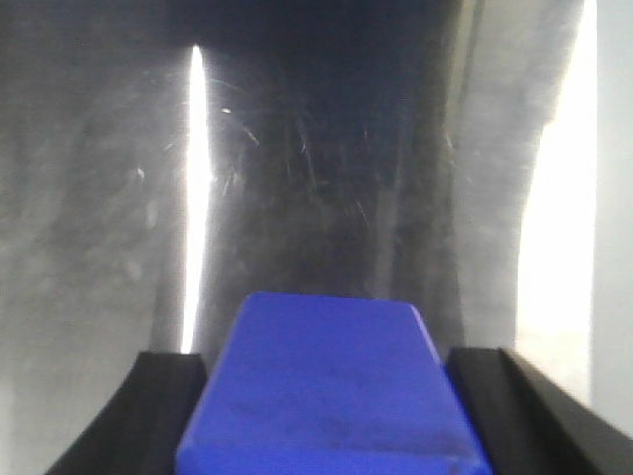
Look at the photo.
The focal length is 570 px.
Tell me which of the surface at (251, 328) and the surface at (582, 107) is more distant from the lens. the surface at (582, 107)
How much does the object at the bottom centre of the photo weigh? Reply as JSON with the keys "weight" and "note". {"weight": null, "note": "The photo doesn't show how much it weighs, so I can't tell."}
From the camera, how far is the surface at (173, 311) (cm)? 24.6 cm
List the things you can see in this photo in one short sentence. There is a bright blue object between two dark gripper fingers, in front of a shiny, scuffed grey surface.
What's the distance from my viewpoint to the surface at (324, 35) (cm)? 26.5 cm
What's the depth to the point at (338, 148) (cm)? 25.6 cm
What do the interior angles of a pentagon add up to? 540 degrees
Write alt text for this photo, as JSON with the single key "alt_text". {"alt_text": "A bright blue object between dark gripper fingers, with a shiny, scratched grey surface behind it."}
